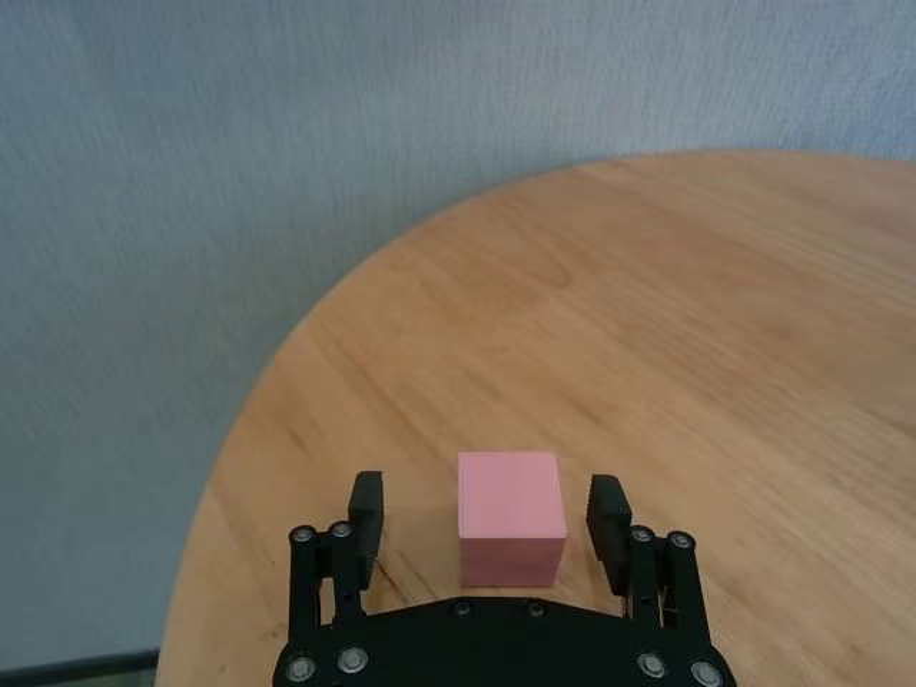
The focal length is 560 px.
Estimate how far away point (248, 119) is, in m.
0.369
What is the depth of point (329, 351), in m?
0.261
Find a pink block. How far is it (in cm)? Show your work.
Location: (510, 501)
Opposite edges: (512, 452), (512, 586)
Size in the image = 586 − 452 = 134 px
Real size ≈ 4.1 cm
Distance = focal length × real size ÷ size in the image = 560 × 4.1 ÷ 134 = 17.1 cm
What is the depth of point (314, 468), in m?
0.211
